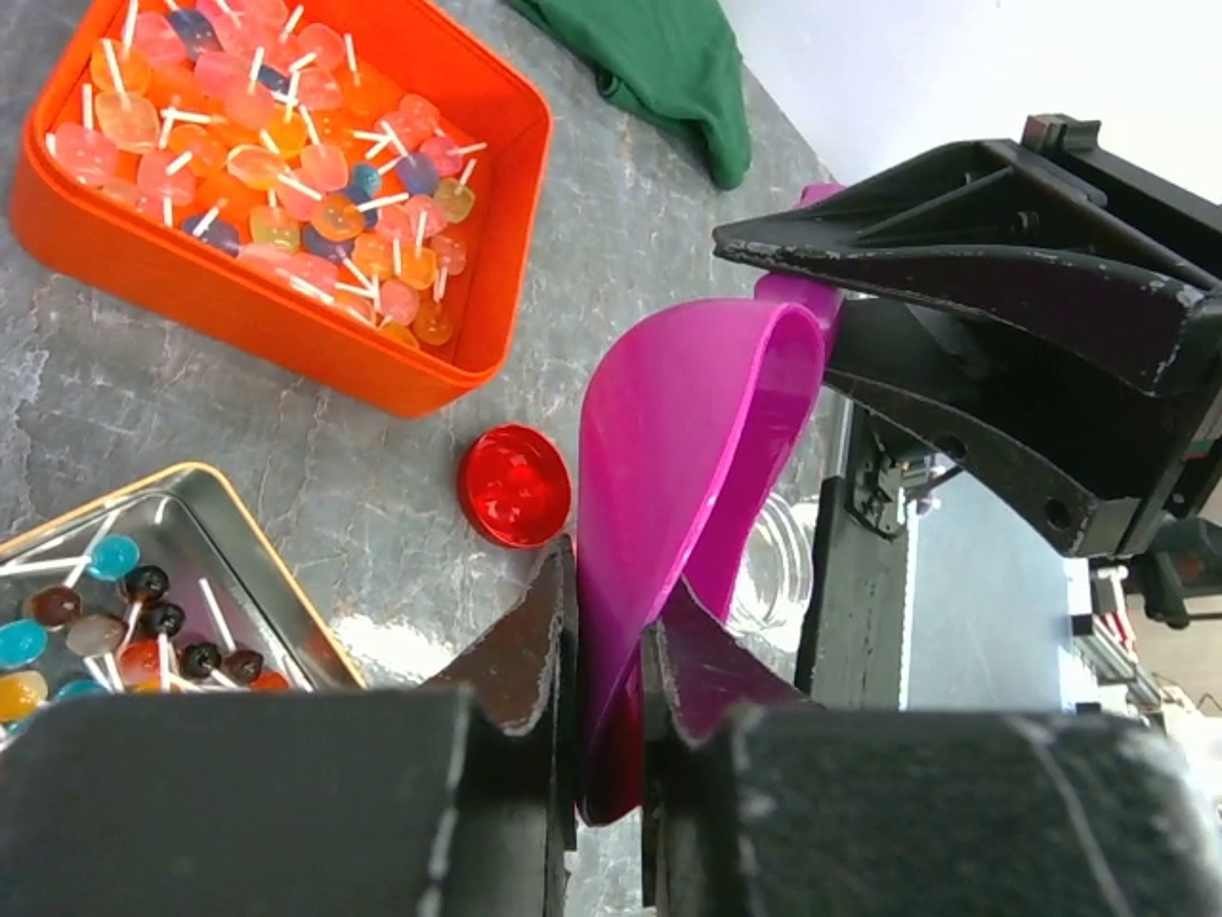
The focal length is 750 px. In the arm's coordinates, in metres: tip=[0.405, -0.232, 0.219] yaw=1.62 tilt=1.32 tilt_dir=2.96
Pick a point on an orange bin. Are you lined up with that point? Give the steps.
Orange bin: at (146, 262)
Spot straight below the gripper: (315, 639)
Error right in the picture ≈ -0.079 m
Error up in the picture ≈ 0.126 m
Picture right, in the arm's axes = (cos(yaw), sin(yaw)) = (cos(1.62), sin(1.62)) = (-0.049, 0.999)
Picture up, in the arm's axes = (-sin(yaw), cos(yaw)) = (-0.999, -0.049)
Move = error right × picture right + error up × picture up = -0.079 × (-0.049, 0.999) + 0.126 × (-0.999, -0.049) = (-0.122, -0.085) m
Goal = tip + move = (0.405, -0.232) + (-0.122, -0.085) = (0.283, -0.317) m
Distance to move = √((-0.122)² + (-0.085)²) = 0.149 m
Lined up (within 0.02 m)? 0.149 ≥ 0.02, so no
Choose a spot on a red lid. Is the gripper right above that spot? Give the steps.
Red lid: at (516, 491)
Spot straight below the gripper: (315, 639)
Error right in the picture ≈ 0.107 m
Error up in the picture ≈ 0.089 m
Picture right, in the arm's axes = (cos(yaw), sin(yaw)) = (cos(1.62), sin(1.62)) = (-0.049, 0.999)
Picture up, in the arm's axes = (-sin(yaw), cos(yaw)) = (-0.999, -0.049)
Move = error right × picture right + error up × picture up = 0.107 × (-0.049, 0.999) + 0.089 × (-0.999, -0.049) = (-0.094, 0.103) m
Goal = tip + move = (0.405, -0.232) + (-0.094, 0.103) = (0.311, -0.129) m
Distance to move = √((-0.094)² + 0.103²) = 0.139 m
Lined up (within 0.02 m)? 0.139 ≥ 0.02, so no
